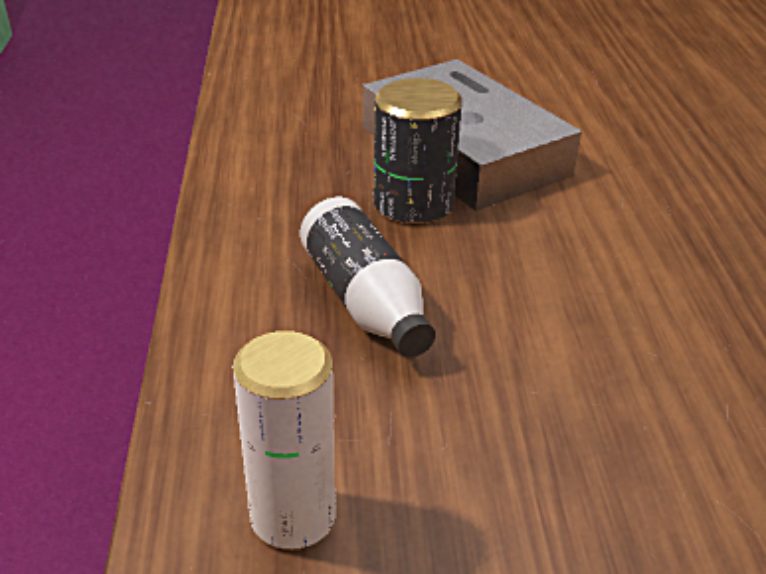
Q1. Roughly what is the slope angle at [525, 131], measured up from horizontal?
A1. 0°

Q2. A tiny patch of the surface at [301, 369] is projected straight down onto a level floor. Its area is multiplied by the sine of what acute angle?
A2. 89°

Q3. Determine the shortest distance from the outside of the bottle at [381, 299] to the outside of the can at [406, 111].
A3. 5 cm

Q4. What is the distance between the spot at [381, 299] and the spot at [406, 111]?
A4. 18 cm

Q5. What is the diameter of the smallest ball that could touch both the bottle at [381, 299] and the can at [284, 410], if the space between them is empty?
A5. 12 cm

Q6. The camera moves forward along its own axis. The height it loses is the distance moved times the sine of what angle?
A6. 37°

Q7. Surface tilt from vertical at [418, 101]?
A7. 89°

